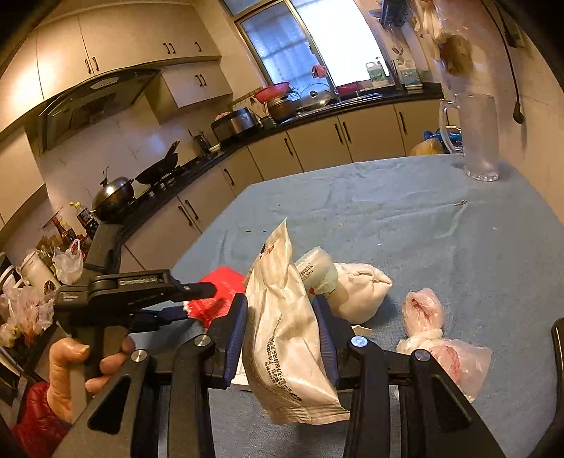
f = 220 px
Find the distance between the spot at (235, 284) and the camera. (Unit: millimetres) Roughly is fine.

~260 mm

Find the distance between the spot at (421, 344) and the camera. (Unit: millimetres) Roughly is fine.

~112 mm

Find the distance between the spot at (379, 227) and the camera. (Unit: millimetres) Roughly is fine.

~267 mm

